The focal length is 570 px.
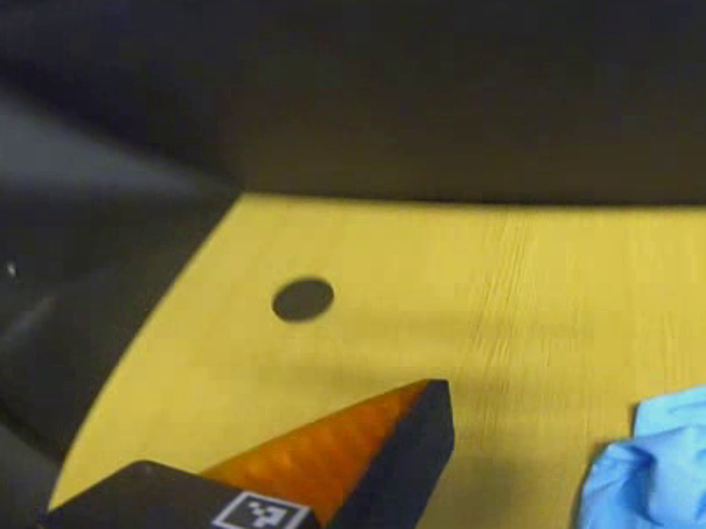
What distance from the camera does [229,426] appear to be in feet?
1.270

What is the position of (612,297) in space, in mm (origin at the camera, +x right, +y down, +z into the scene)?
(182, 31, 375)

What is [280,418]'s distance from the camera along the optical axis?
0.384 meters

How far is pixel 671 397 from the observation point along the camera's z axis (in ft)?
0.972

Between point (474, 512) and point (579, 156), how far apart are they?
0.279 m

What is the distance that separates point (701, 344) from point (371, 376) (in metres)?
0.224

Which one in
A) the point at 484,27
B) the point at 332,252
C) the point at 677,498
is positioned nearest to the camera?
the point at 677,498

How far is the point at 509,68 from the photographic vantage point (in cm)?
30.7

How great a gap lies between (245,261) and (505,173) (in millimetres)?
251

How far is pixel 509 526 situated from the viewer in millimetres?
280

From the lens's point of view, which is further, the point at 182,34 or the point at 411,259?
the point at 411,259

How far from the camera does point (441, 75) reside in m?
0.330

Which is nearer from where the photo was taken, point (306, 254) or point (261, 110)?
point (261, 110)

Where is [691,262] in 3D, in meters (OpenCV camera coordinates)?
(0.250, 0.006, 0.372)

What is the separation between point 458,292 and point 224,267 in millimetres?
218

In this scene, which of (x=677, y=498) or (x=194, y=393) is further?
(x=194, y=393)

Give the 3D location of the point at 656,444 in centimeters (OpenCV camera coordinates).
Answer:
(15.4, 12.4, 27.4)

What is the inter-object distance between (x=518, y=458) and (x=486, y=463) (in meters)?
0.019

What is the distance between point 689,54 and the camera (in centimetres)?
25.5

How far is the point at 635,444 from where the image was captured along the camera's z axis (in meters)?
0.280

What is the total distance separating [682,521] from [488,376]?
16.4 centimetres

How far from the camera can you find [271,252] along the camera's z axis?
51.2cm

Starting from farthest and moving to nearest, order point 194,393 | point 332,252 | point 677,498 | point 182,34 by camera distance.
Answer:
point 332,252, point 194,393, point 182,34, point 677,498
